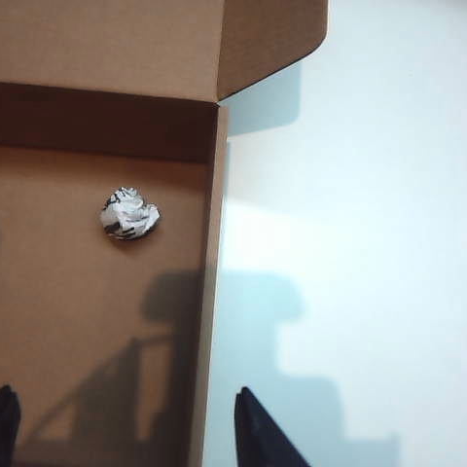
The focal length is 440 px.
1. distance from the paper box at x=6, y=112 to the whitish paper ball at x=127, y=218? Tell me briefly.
Best guess: 9.4 cm.
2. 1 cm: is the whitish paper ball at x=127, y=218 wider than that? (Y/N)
Y.
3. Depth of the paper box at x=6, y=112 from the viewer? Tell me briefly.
Roughly 25.5 cm.
